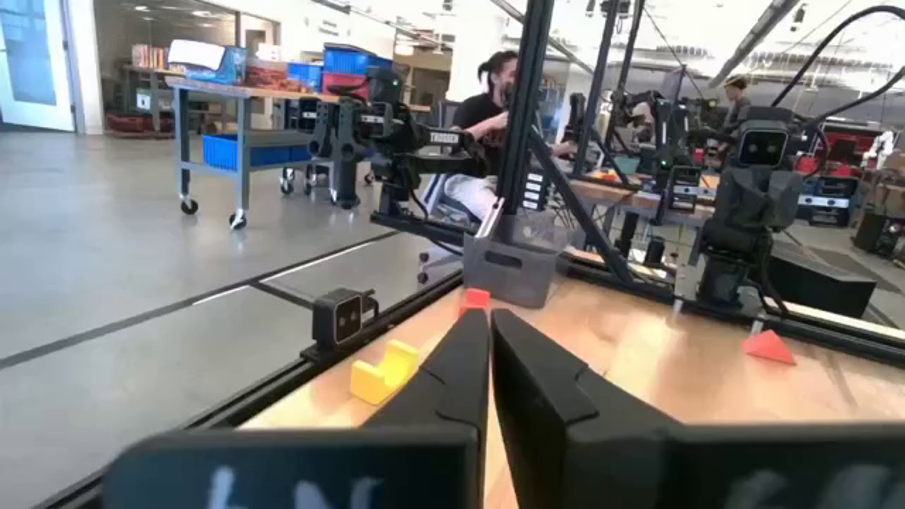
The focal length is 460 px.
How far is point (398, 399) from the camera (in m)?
0.063
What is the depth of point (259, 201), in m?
4.141
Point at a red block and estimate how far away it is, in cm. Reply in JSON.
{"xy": [765, 345], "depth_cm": 59.8}
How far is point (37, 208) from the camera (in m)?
3.199
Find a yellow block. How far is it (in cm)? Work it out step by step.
Pixel: (378, 381)
Edges: (352, 393), (412, 348)
Size in pixels = √((412 - 352)² + (393 - 348)²) = 75 px
Real size ≈ 6.6 cm
Depth = focal length · real size / size in pixels = 460 · 6.6 / 75 = 40.5 cm
